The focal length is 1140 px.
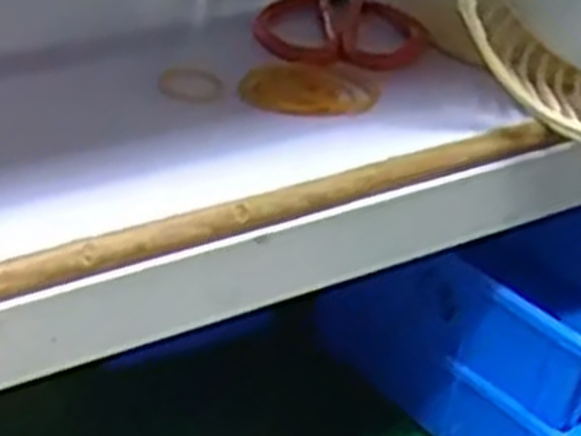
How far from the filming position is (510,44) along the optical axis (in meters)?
0.531

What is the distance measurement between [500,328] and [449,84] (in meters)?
0.137

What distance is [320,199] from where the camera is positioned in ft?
1.533

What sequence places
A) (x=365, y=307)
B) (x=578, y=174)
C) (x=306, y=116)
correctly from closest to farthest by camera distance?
1. (x=306, y=116)
2. (x=578, y=174)
3. (x=365, y=307)

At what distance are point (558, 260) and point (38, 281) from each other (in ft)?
1.336

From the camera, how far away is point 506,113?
1.730 ft

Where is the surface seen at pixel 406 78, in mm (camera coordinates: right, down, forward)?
(54, -65, 545)

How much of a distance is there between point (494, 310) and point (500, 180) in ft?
0.319

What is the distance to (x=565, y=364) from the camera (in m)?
0.583

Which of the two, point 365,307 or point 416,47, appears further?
point 365,307

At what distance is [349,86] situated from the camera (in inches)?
20.99

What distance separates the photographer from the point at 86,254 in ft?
1.343

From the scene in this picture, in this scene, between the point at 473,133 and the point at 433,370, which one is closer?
the point at 473,133

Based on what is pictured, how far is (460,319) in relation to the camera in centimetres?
63.6

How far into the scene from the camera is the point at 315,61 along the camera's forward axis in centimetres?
54.4

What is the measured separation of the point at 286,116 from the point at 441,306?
18.2cm

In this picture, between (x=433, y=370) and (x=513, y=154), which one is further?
(x=433, y=370)

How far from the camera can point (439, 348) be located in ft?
2.147

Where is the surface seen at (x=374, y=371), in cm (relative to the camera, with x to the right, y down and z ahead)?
(4.9, 9.0, 67.5)

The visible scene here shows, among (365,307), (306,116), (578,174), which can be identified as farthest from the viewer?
(365,307)

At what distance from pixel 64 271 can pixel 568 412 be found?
12.05 inches

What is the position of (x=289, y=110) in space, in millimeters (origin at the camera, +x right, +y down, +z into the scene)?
(-1, -47, 508)

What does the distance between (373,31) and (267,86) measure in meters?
0.084
